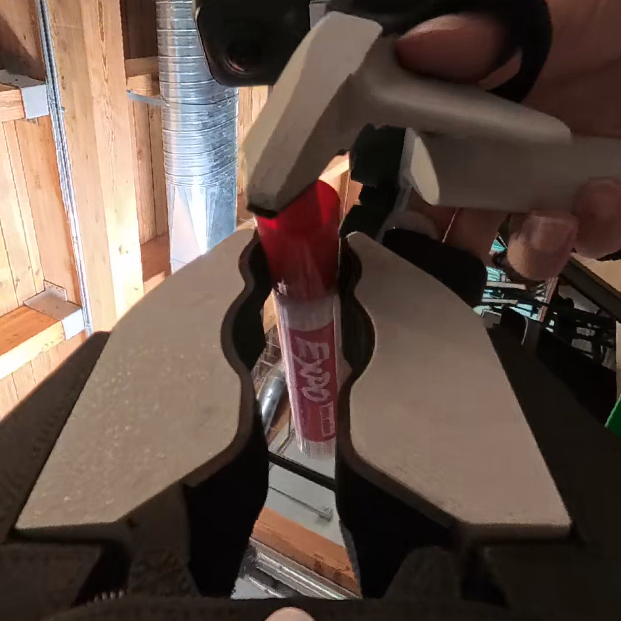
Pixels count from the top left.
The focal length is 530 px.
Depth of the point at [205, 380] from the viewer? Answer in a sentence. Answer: Along the camera's viewing axis, the point at [205, 380] is 8.4 centimeters out.
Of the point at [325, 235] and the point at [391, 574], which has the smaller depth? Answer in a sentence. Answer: Of the point at [325, 235] and the point at [391, 574], the camera is closer to the point at [325, 235].
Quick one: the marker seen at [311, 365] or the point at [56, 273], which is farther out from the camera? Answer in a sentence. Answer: For the point at [56, 273] versus the marker seen at [311, 365], the deeper object is the point at [56, 273].
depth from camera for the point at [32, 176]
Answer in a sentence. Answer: The camera sees the point at [32, 176] at a depth of 274.4 centimeters.
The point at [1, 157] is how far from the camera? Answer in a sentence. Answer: Relative to the camera, the point at [1, 157] sits at a depth of 260.1 centimeters.
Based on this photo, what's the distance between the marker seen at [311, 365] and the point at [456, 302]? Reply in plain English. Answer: Straight-line distance, the marker seen at [311, 365] to the point at [456, 302]: 5.6 centimeters.
